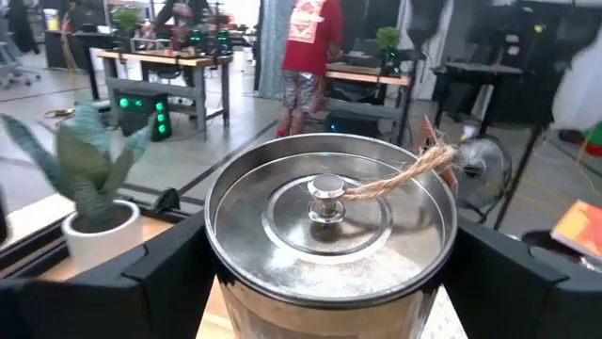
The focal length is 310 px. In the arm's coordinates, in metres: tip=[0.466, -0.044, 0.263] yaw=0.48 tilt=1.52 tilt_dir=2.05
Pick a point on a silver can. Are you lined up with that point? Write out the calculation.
Silver can: pixel (331, 262)
Where the gripper would land, going straight down: (329, 219)
Offset right in the picture ≈ -0.001 m
Offset up in the picture ≈ -0.026 m
Picture right, in the arm's axes = (cos(yaw), sin(yaw)) = (cos(0.48), sin(0.48)) = (0.887, 0.462)
Picture up, in the arm's axes = (-sin(yaw), cos(yaw)) = (-0.462, 0.887)
Move = offset right × picture right + offset up × picture up = -0.001 × (0.887, 0.462) + (-0.026) × (-0.462, 0.887) = (0.011, -0.024) m
New position = tip + move = (0.466, -0.044) + (0.011, -0.024) = (0.477, -0.068) m
Length of the move = √(0.011² + (-0.024)²) = 0.026 m
Lined up (within 0.02 m)? 0.026 ≥ 0.02, so no
